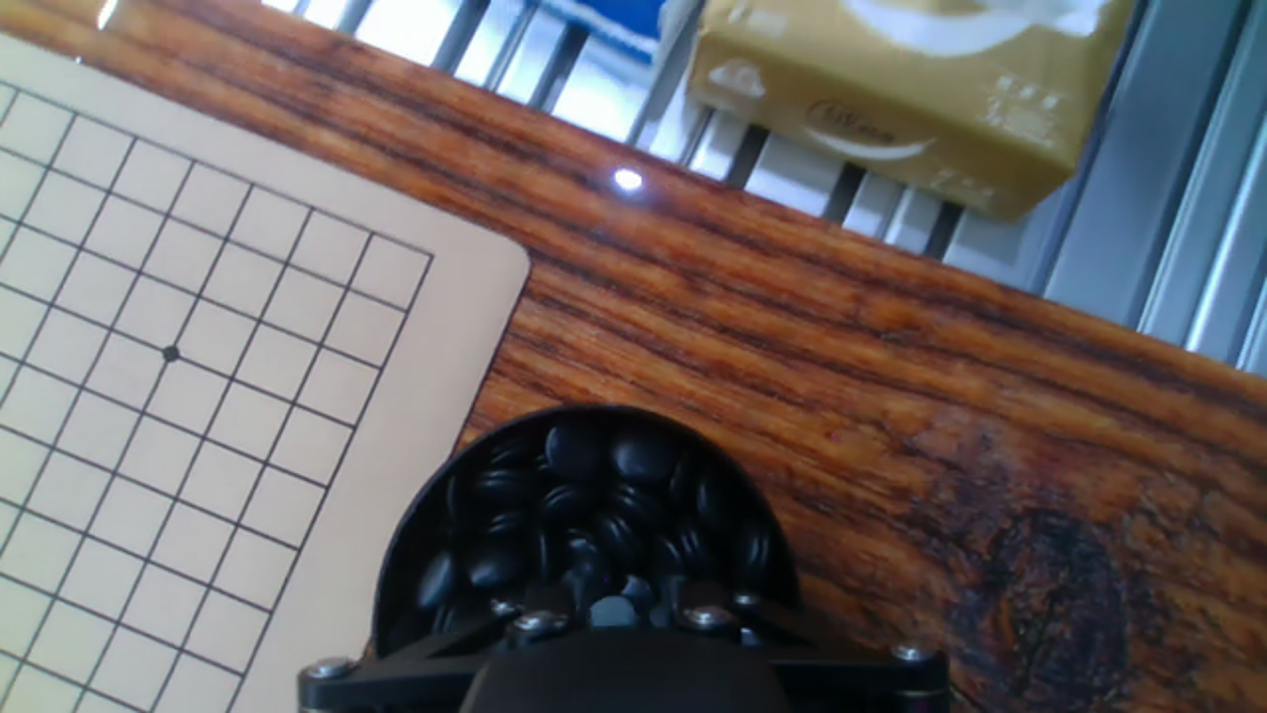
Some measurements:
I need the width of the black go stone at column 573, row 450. 1.8cm
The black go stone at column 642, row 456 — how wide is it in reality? 1.9cm
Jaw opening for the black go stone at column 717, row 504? 1.5cm
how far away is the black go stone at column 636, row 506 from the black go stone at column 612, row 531 1.1cm
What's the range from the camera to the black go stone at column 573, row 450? 27.8cm
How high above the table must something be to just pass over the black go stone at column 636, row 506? 4.1cm
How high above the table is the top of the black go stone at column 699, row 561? 4.2cm
